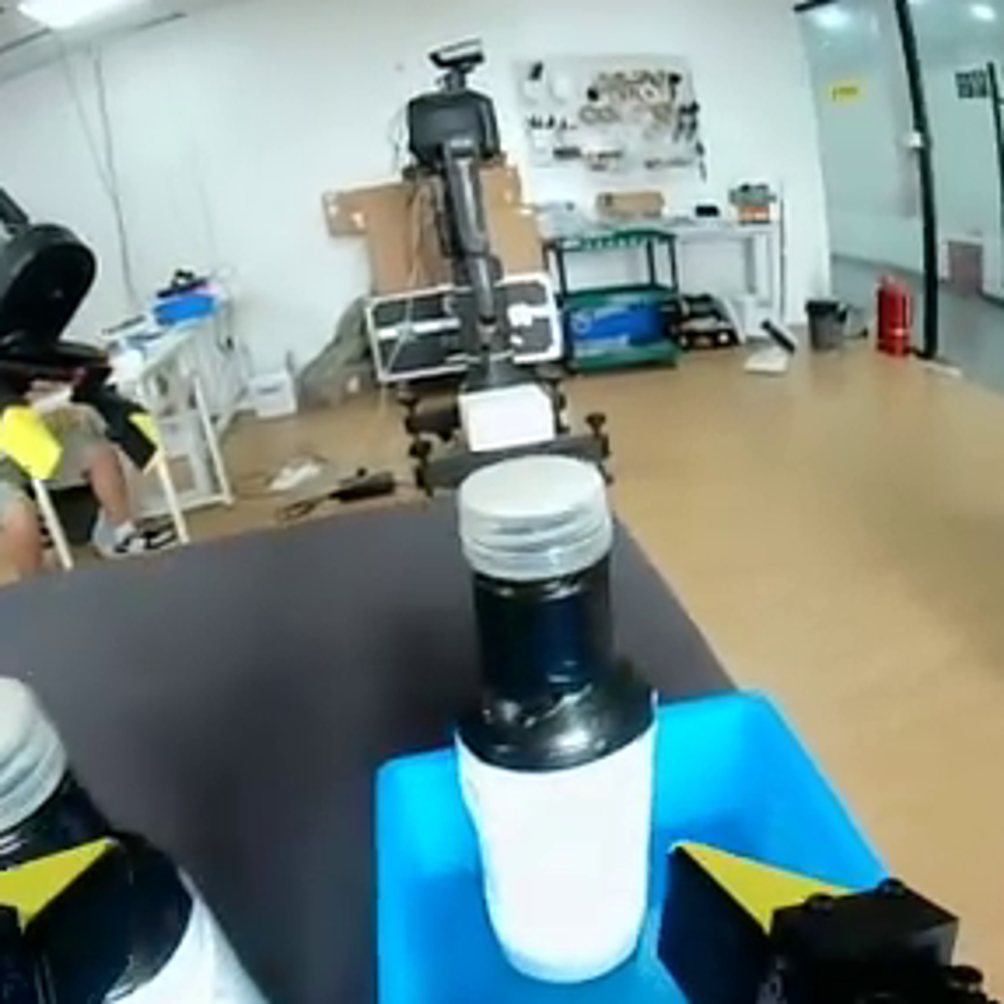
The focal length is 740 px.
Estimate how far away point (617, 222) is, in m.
3.78
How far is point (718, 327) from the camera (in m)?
3.80
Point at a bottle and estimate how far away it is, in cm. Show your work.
Position in the image: (557, 739)
Edge pixels: (463, 718), (652, 718)
Size in pixels = 652 − 463 = 189 px
Actual size ≈ 5.7 cm
Distance = focal length × actual size / size in pixels = 740 × 5.7 / 189 = 22.3 cm
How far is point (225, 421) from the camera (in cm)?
387.6
